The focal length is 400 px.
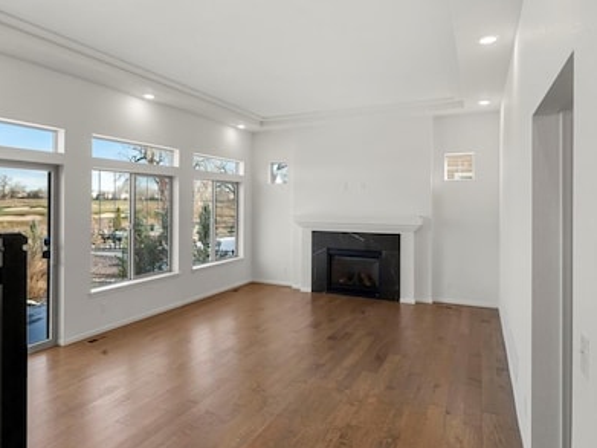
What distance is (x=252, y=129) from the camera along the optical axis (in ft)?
23.9

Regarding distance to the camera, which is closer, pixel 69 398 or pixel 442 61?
pixel 69 398

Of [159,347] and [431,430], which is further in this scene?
[159,347]

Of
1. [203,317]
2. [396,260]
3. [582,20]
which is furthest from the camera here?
[396,260]

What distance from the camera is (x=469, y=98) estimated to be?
17.1 ft

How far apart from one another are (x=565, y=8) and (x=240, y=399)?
3.15m

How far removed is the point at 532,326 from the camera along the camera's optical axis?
2300mm

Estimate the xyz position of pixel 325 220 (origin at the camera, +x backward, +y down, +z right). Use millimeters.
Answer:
(-6893, -75, 460)

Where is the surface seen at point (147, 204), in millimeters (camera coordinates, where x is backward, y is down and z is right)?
(-5544, -294, -2122)

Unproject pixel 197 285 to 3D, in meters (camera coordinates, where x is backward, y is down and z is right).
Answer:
(-6.38, 0.95, -1.61)

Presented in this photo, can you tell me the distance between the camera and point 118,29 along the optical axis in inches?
134

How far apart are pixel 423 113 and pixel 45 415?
5.81 m

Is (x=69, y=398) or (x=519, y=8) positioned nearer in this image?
(x=519, y=8)

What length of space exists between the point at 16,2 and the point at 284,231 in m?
5.38

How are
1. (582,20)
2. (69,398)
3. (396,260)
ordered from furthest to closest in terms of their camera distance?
(396,260) > (69,398) > (582,20)

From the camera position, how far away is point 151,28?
338cm

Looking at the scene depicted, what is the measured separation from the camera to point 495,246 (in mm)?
6077

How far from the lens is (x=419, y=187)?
6.47m

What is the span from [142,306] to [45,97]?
9.20 ft

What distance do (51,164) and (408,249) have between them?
502 centimetres

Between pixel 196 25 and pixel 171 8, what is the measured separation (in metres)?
0.32

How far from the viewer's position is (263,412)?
3067mm

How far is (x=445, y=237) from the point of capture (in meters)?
6.41
